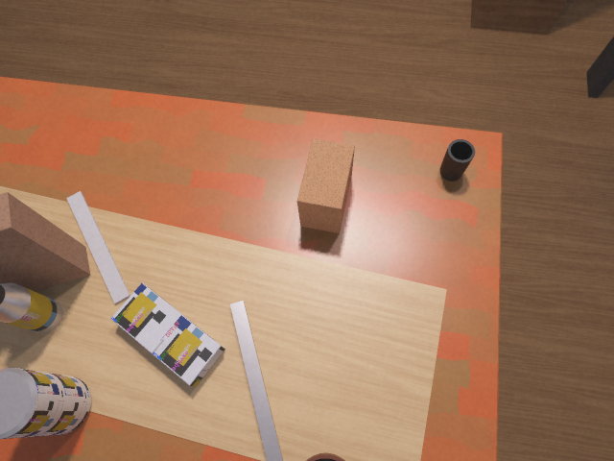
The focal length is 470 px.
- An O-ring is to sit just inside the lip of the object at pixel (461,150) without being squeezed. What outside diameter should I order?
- 28 mm
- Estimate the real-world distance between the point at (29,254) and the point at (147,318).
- 149 mm
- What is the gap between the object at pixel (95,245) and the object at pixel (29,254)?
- 4 mm
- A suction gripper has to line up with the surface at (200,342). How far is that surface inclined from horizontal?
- 0°
